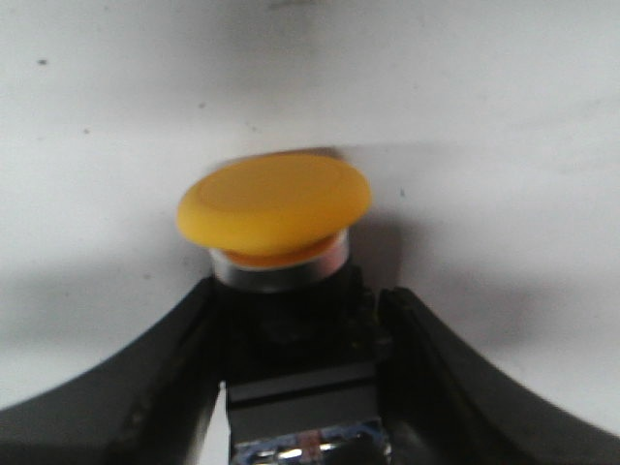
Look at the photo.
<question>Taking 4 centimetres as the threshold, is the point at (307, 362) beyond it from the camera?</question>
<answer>Yep</answer>
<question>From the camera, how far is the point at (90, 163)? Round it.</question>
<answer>10 centimetres</answer>
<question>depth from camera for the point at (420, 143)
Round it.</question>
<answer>11 centimetres</answer>
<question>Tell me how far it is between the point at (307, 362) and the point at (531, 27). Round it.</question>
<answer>9 centimetres</answer>
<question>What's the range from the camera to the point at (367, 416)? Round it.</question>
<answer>10 centimetres</answer>
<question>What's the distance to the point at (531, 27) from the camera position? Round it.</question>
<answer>10 centimetres</answer>
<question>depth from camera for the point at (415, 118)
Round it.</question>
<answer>11 centimetres</answer>
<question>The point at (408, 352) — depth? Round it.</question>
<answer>10 centimetres</answer>
